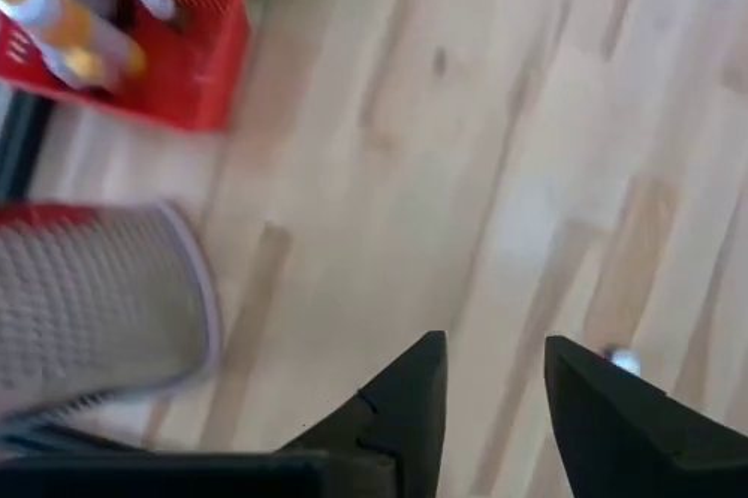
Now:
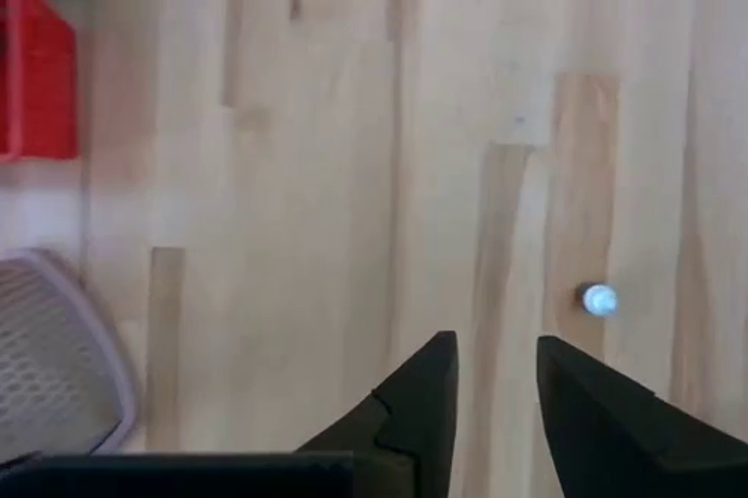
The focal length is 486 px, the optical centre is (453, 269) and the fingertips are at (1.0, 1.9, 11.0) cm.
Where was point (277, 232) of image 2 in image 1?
[374, 240]
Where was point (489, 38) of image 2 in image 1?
[589, 134]
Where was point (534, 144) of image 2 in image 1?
[601, 226]
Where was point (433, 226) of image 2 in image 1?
[502, 273]
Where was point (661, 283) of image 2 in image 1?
[672, 359]
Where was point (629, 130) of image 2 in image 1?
[678, 234]
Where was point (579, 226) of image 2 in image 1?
[620, 299]
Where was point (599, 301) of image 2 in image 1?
[621, 362]
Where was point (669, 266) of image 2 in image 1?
[681, 348]
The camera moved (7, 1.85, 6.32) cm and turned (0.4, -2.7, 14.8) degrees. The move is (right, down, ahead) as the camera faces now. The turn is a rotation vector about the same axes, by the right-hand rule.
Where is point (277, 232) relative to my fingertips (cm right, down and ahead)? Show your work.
In image 1: (374, 240)
Lens distortion: small
Without the rotation = (374, 240) rotated by (-0.4, 2.7, -14.8) degrees = (393, 262)
Parallax in x = 393 − 277 = 116 px
Pixels from centre = 393 − 453 = -60 px
Depth = (focal length × move right − pixels from centre × move ahead) ÷ parallax = (486 × 7 − (-60) × 6.32) ÷ 116 = (3402 − (-379.2)) ÷ 116 = 3781.2 ÷ 116 = 32.6 cm
Right of the camera = (x − centre x) × depth ÷ focal length = (277 − 453) × 32.6 ÷ 486 = -11.8 cm
Down from the camera = (y − centre y) × depth ÷ focal length = (232 − 269) × 32.6 ÷ 486 = -2.5 cm
From the fingertips = (right, down, depth) − fingertips = (-11.8, -2.5, 32.6) − (1.0, 1.9, 11.0) = (-12.8, -4.4, 21.6) cm
Would the fingertips close on that exact spot? no
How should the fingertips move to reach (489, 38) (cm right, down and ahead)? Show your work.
In image 1: (589, 134)
Lens distortion: small
Without the rotation = (589, 134) rotated by (-0.4, 2.7, -14.8) degrees = (574, 102)
Parallax in x = 574 − 489 = 85 px
Pixels from centre = 574 − 453 = 121 px
Depth = (focal length × move right − pixels from centre × move ahead) ÷ parallax = (486 × 7 − 121 × 6.32) ÷ 85 = (3402 − 764.72) ÷ 85 = 2637.28 ÷ 85 = 31.0 cm
Right of the camera ≈ 2.4 cm
Down from the camera ≈ -14.9 cm
From the fingertips = (right, down, depth) − fingertips = (2.4, -14.9, 31.0) − (1.0, 1.9, 11.0) = (1.4, -16.8, 20.0) cm
Would the fingertips close on that exact spot? no
